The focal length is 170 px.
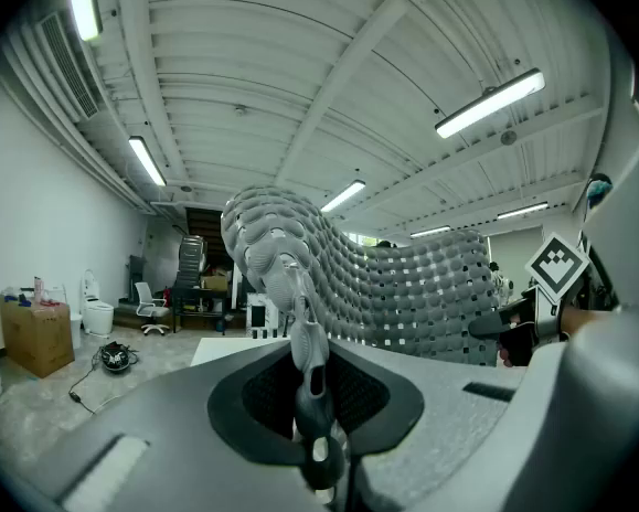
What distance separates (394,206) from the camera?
3.55 meters

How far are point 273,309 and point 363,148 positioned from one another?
3435 mm

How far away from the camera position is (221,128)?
151.3 centimetres

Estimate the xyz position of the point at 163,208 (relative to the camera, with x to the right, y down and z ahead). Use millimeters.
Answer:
(-3703, -1182, 3001)

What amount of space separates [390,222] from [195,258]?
5011mm

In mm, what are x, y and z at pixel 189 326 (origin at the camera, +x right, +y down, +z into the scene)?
(-2613, 1408, 2656)

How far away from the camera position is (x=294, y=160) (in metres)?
2.00

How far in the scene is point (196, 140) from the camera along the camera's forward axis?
1613 mm

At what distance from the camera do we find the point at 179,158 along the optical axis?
5.925 feet

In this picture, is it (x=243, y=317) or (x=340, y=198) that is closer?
(x=340, y=198)

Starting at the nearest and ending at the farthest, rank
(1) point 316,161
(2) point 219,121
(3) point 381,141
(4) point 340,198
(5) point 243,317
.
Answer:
(2) point 219,121
(3) point 381,141
(1) point 316,161
(4) point 340,198
(5) point 243,317

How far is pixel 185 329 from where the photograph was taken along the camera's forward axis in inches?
98.07

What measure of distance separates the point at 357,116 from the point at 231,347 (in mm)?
2503

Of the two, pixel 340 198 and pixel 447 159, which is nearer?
pixel 447 159

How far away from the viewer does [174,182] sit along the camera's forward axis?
2106 mm

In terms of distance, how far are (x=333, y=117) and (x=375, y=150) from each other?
74.5 cm

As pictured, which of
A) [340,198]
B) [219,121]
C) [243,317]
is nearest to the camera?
[219,121]

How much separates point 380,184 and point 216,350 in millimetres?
3197

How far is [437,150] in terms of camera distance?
1.75 metres

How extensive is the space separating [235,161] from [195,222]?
2450 mm

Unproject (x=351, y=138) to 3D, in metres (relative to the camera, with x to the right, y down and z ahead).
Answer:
(0.397, -1.431, 1.778)

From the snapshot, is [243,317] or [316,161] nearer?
[316,161]

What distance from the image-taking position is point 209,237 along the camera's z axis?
3.94 metres
